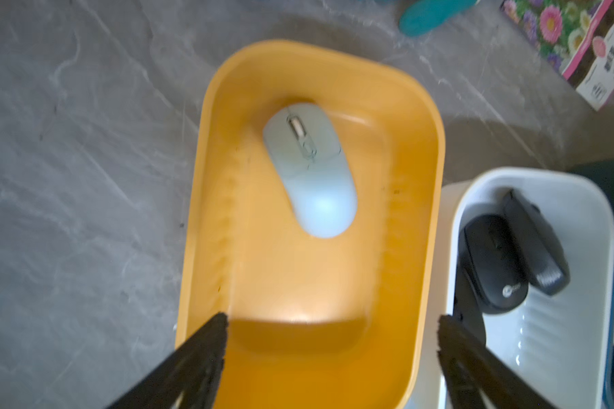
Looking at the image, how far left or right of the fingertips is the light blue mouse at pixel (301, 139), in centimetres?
Left by 2.2 cm.

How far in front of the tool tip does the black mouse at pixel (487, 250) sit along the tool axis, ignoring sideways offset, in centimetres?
About 11.5 cm.

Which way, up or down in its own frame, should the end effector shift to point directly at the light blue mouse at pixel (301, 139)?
Up.

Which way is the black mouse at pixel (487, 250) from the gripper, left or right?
Right.

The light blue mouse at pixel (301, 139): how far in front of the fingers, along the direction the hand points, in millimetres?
About 116 mm.

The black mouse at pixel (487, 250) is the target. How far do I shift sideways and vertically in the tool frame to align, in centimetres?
Right by 15.4 cm and down by 5.5 cm.

